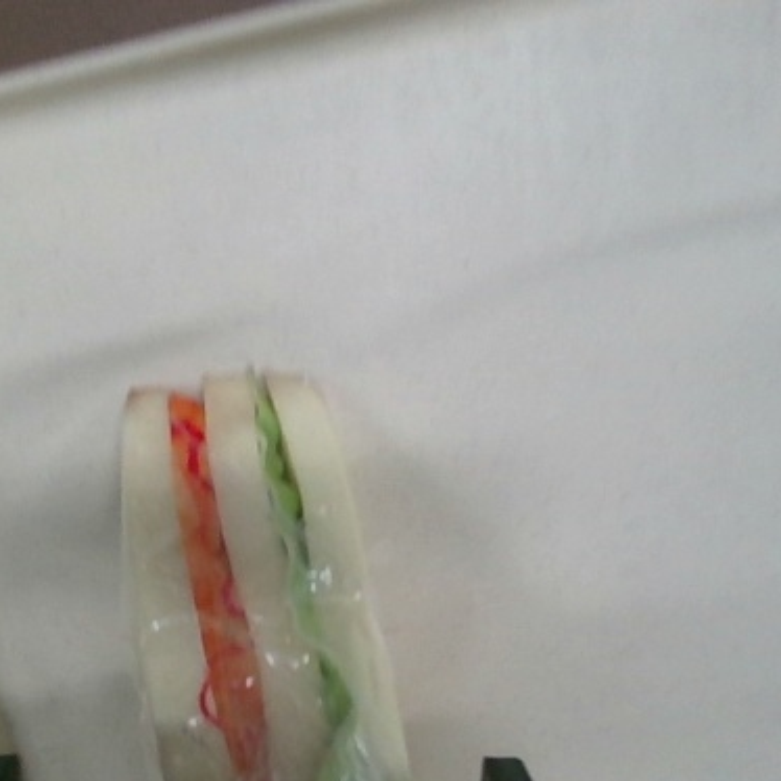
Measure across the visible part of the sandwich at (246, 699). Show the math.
Actual size ≈ 4.7 cm
Edge pixels: (148, 715), (392, 677)
Size in the image = √((392 - 148)² + (715 - 677)²) = 247 px
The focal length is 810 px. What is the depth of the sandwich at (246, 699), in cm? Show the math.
Depth = focal length × actual size / size in the image = 810 × 4.7 / 247 = 15.4 cm
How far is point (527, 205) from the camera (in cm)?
19.1
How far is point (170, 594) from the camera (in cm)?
15.7
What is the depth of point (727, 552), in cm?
21.0
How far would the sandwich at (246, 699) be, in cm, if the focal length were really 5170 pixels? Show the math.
Depth = focal length × actual size / size in the image = 5170 × 4.7 / 247 = 98.4 cm
